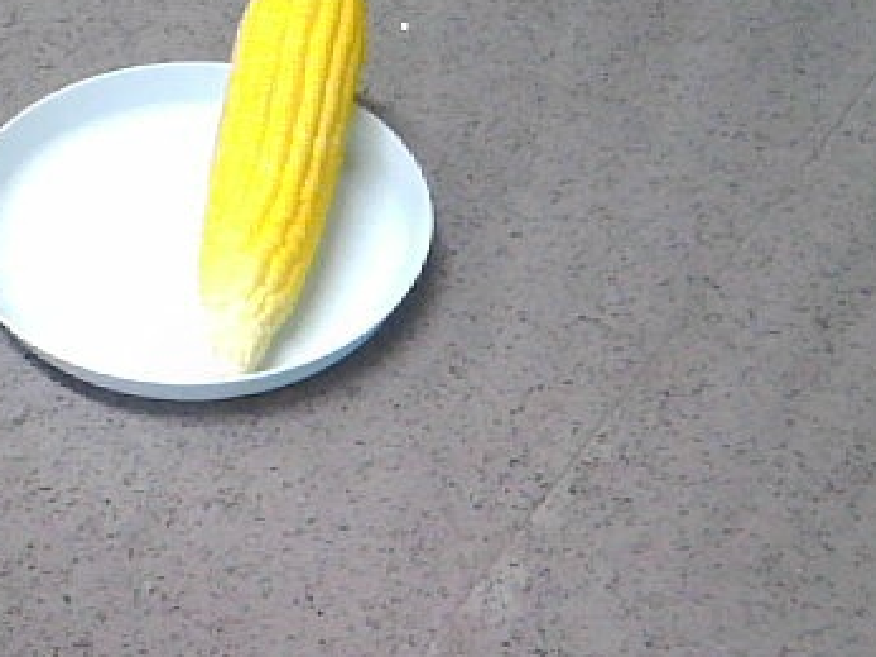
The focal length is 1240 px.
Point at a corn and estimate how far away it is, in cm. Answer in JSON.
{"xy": [301, 34], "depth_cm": 47.9}
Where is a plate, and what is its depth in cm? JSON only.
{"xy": [82, 193], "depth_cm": 50.9}
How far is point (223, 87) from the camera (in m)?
0.536
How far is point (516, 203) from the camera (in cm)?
51.7
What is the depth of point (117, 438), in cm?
43.8
